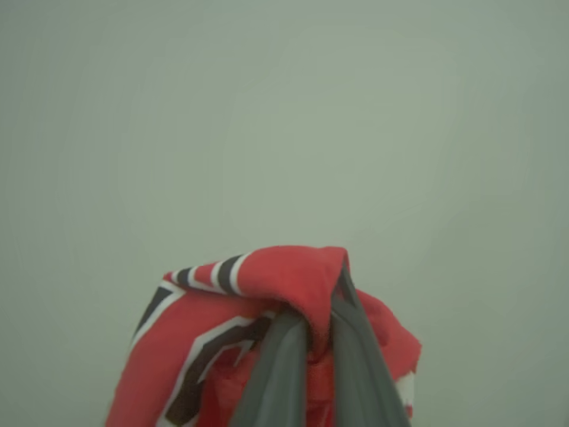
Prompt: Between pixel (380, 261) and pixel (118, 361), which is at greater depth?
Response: pixel (380, 261)

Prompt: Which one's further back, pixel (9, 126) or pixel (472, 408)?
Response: pixel (472, 408)

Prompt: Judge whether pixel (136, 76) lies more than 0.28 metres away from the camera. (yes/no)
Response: yes

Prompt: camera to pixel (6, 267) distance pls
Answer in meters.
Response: approx. 0.501 metres

